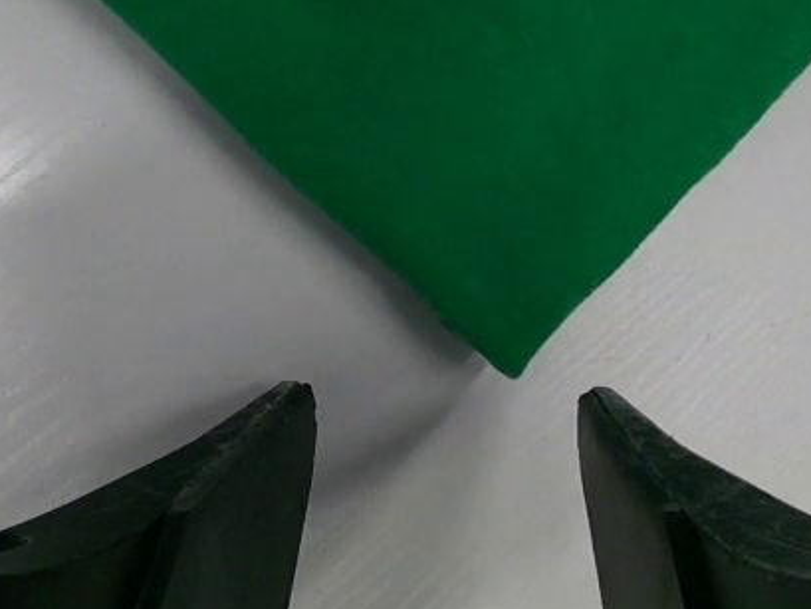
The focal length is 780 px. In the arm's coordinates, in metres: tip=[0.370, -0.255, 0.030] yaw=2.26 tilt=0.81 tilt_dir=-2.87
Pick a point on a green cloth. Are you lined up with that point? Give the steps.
Green cloth: pixel (492, 38)
Going straight down, the gripper lands at: (418, 377)
Offset right in the picture ~ 0.011 m
Offset up in the picture ~ 0.067 m
Picture right, in the arm's axes = (cos(yaw), sin(yaw)) = (cos(2.26), sin(2.26)) = (-0.636, 0.772)
Picture up, in the arm's axes = (-sin(yaw), cos(yaw)) = (-0.772, -0.636)
Move = offset right * picture right + offset up * picture up = 0.011 * (-0.636, 0.772) + 0.067 * (-0.772, -0.636) = (-0.059, -0.034) m
New position = tip + move = (0.370, -0.255) + (-0.059, -0.034) = (0.311, -0.289) m
Distance to move = sqrt((-0.059)**2 + (-0.034)**2) = 0.068 m
Lined up (within 0.02 m)? 0.068 >= 0.02, so no
